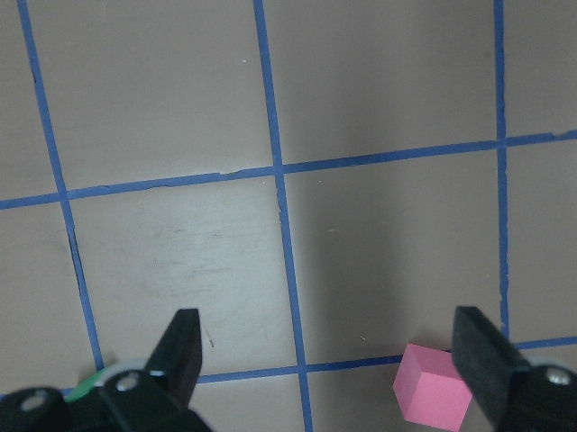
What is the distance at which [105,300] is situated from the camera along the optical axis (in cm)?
48.2

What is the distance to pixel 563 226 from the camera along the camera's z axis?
0.464 m

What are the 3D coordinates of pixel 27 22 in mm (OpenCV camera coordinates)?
(-272, -194, 424)

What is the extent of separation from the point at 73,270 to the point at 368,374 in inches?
14.17

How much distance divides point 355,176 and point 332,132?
53 millimetres

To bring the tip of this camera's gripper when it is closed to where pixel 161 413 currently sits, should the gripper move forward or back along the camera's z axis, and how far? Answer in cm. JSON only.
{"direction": "back", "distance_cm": 7.7}

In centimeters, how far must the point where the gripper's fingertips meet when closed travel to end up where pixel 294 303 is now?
32.9

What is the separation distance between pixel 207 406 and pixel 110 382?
17.96 inches

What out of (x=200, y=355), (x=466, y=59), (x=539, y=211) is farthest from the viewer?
(x=539, y=211)

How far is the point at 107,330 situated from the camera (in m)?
0.489

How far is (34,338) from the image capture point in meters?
0.491

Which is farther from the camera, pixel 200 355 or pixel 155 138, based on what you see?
pixel 155 138

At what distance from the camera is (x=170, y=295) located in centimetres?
48.0

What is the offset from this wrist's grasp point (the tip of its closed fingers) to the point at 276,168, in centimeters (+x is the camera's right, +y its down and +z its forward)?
(-3.2, -8.8, 29.3)

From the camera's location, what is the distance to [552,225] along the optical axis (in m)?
0.464

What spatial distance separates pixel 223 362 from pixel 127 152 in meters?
0.262

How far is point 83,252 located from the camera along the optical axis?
47.1cm

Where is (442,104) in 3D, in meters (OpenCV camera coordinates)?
(0.152, -0.115, 0.439)

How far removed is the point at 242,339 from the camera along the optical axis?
490 mm

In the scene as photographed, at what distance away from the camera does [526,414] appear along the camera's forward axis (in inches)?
3.14

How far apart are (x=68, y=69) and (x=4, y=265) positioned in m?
0.231

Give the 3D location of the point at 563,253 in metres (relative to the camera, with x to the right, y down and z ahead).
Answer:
(0.299, 0.043, 0.470)

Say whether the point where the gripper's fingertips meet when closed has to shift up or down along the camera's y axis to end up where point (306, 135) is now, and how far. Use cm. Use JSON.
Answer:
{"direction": "up", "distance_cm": 12.2}

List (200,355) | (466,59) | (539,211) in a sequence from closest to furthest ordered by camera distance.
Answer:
1. (200,355)
2. (466,59)
3. (539,211)

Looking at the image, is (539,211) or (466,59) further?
(539,211)

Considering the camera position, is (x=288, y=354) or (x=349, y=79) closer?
(x=349, y=79)

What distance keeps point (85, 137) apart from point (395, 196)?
33.7cm
